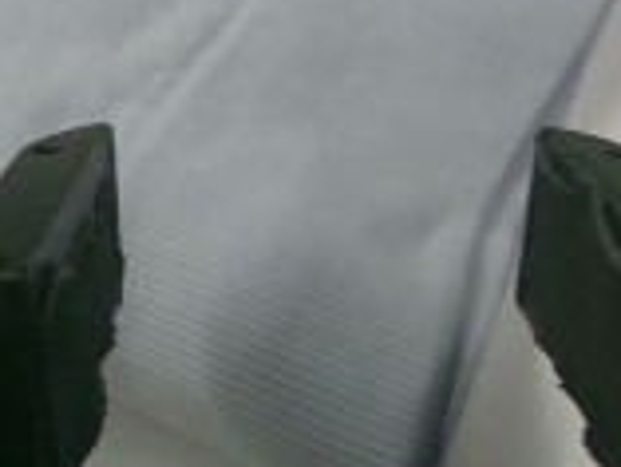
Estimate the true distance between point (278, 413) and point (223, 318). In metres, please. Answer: 0.017 metres
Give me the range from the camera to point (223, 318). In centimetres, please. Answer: 13.7 centimetres
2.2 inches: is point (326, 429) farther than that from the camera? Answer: Yes
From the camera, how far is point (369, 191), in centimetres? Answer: 15.7 centimetres
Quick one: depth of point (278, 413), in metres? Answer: 0.132 metres
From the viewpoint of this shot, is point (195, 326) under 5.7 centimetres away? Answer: No
